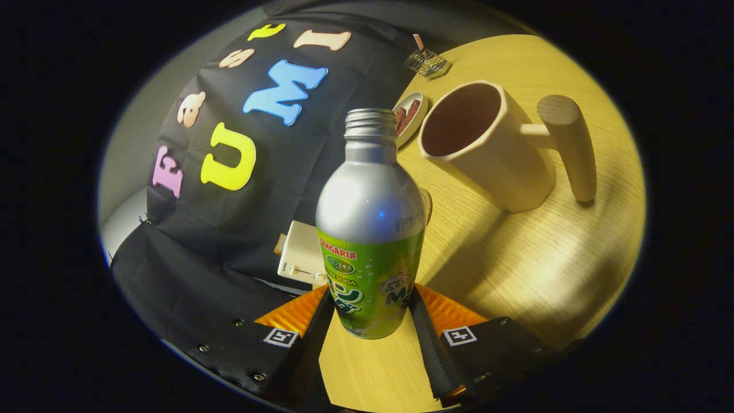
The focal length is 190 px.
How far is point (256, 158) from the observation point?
64.6 centimetres

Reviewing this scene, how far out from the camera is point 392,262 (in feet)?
0.31

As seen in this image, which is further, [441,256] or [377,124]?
[441,256]

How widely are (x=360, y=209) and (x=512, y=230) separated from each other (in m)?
0.15

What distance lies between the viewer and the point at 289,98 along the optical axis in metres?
0.58

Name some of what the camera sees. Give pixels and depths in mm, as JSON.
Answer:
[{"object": "wooden table", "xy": [516, 269], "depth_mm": 122}]

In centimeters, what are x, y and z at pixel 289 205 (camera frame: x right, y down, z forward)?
(-35.8, -4.3, 75.2)

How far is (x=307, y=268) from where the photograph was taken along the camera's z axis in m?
0.45

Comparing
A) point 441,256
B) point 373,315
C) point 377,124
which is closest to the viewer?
point 377,124

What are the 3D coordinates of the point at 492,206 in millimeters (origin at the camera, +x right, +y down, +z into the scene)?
(125, -8, 168)

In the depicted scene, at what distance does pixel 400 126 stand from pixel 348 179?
42.5 centimetres

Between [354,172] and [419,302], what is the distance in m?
0.10

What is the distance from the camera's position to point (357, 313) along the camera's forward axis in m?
0.11

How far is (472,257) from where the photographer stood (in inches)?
6.67

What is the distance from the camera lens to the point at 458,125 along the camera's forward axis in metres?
0.14

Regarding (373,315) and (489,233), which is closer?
(373,315)

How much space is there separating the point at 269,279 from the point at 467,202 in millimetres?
1035

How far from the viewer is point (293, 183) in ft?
2.37
